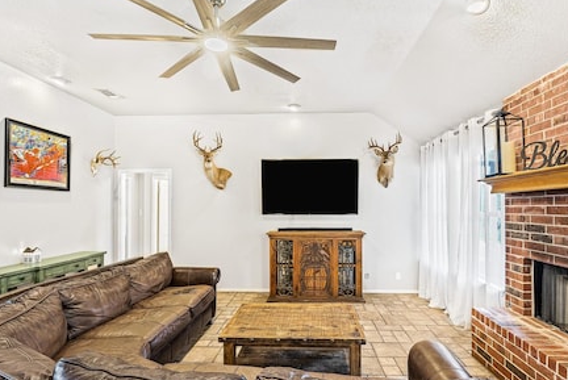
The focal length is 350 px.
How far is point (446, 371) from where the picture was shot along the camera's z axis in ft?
5.15

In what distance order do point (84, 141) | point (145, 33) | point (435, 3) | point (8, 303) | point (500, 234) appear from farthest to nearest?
point (84, 141) > point (500, 234) > point (145, 33) > point (435, 3) > point (8, 303)

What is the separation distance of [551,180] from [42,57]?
14.2ft

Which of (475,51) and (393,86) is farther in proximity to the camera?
(393,86)

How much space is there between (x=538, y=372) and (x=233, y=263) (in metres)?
3.95

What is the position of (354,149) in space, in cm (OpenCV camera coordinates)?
(105, -59, 533)

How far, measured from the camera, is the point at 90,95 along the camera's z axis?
4.56 metres

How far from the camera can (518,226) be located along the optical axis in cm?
299

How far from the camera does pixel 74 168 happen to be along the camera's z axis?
4.58 m

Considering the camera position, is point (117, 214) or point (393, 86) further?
point (117, 214)

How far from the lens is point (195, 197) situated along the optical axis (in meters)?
5.43

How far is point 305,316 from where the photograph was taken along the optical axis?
2.85 metres

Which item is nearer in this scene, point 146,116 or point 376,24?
point 376,24

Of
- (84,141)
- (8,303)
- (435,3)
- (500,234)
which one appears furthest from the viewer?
(84,141)

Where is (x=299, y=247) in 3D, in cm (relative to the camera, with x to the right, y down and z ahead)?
(21, 81, 485)

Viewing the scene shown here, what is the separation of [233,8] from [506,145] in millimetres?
2279

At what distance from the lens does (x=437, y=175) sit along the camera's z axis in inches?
181

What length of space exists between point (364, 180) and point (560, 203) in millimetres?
2876

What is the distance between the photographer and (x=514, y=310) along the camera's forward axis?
294 cm

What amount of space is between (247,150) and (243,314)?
302cm

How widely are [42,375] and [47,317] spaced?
1.11m

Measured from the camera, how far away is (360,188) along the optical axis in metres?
5.29

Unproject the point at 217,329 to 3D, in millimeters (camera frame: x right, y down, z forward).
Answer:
(-714, 1502, 3731)
